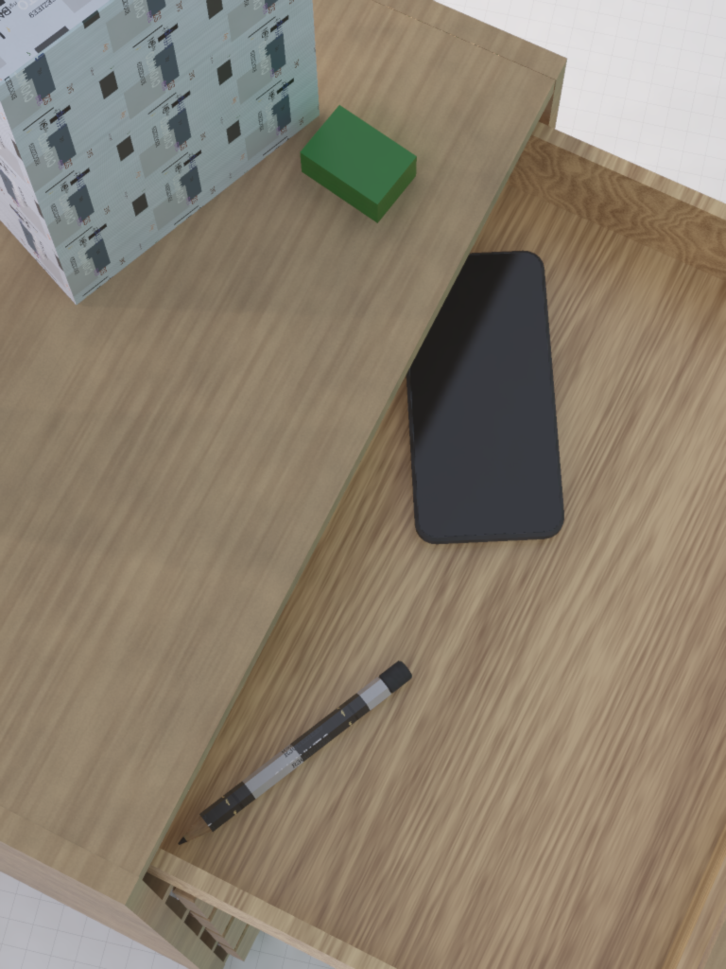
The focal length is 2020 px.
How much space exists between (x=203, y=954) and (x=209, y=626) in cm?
36.6

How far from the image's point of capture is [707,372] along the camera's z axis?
1.010 metres

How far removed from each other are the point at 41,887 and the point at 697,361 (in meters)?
0.508

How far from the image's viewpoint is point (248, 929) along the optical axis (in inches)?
48.51

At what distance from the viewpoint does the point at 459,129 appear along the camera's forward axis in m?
0.950

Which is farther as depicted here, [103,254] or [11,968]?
[11,968]

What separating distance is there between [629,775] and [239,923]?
31.9 cm

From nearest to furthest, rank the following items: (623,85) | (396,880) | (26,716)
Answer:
1. (26,716)
2. (396,880)
3. (623,85)

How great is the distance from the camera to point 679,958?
0.870 meters

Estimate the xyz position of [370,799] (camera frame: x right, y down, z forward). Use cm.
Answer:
(0.3, 14.7, 94.7)

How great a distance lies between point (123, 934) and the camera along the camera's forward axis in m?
1.305

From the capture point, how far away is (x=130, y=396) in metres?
0.911

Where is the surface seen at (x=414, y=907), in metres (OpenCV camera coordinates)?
(0.024, 0.194, 0.932)

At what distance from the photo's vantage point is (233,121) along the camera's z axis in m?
0.891

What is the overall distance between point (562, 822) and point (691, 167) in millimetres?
678

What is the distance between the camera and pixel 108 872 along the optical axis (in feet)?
2.779
